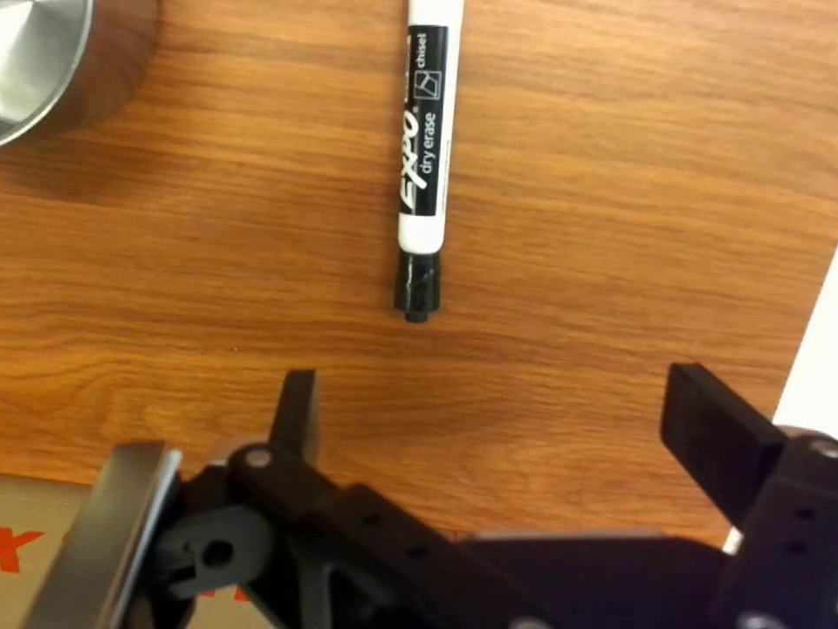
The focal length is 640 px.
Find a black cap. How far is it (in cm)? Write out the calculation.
Pixel: (419, 267)
Edge pixels: (416, 322), (418, 254)
Size in the image = sqrt((418 - 416)^2 + (322 - 254)^2) = 68 px
True size: about 2.8 cm
Depth = focal length * true size / size in the image = 640 * 2.8 / 68 = 26.4 cm
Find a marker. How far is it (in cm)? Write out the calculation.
Pixel: (427, 203)
Edge pixels: (401, 159), (447, 161)
Size in the image = sqrt((447 - 401)^2 + (161 - 159)^2) = 46 px
True size: about 1.7 cm
Depth = focal length * true size / size in the image = 640 * 1.7 / 46 = 23.7 cm
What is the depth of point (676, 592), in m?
0.088
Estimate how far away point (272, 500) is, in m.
0.104
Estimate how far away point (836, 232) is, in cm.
25.4
